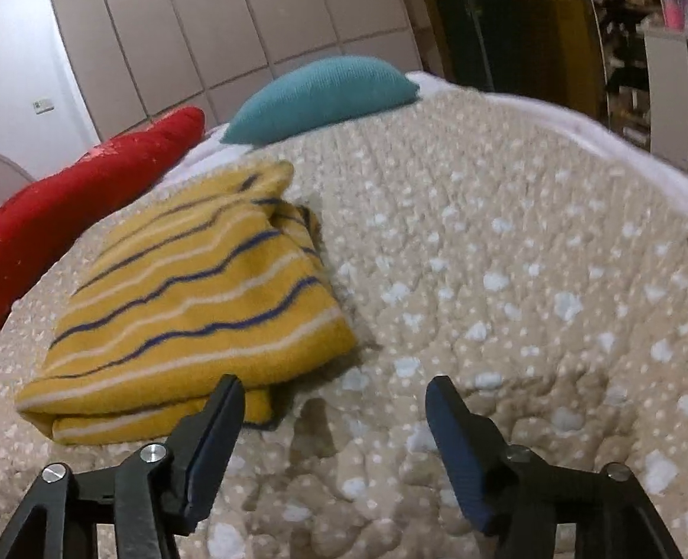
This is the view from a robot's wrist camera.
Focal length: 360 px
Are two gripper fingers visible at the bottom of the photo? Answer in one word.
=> Yes
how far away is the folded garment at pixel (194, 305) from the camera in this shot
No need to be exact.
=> 18 cm
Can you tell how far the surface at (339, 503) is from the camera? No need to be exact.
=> 12 cm
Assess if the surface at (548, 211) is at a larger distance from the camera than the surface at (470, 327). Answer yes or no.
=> yes
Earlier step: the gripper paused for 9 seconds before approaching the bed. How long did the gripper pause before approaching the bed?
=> 9 seconds
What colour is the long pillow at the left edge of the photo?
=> Red
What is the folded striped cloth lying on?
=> A bed with a quilted cover
